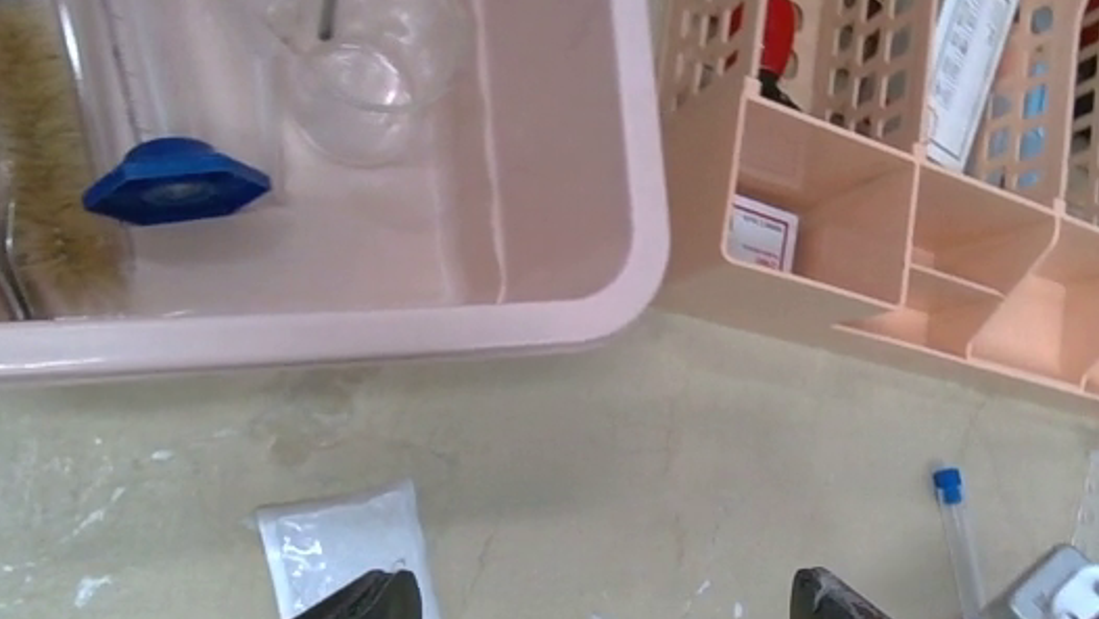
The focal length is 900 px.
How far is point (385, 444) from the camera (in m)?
0.355
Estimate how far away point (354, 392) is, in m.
0.351
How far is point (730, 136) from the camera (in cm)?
32.7
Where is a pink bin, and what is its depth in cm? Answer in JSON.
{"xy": [483, 249], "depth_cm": 35.0}
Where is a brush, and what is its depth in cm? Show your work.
Position in the image: (65, 256)
Edge pixels: (13, 3), (76, 304)
Span in the image = √((76 - 13)² + (304 - 3)²) = 308 px
True span ≈ 9.8 cm
Depth = focal length · true span / span in the image = 900 · 9.8 / 308 = 28.6 cm
